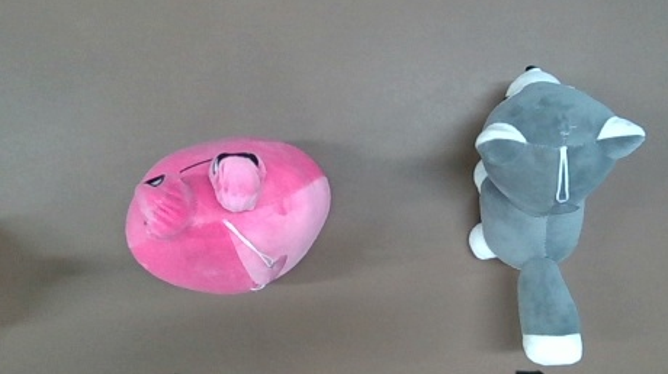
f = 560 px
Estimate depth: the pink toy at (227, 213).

45.4 cm.

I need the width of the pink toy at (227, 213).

17.7 cm.

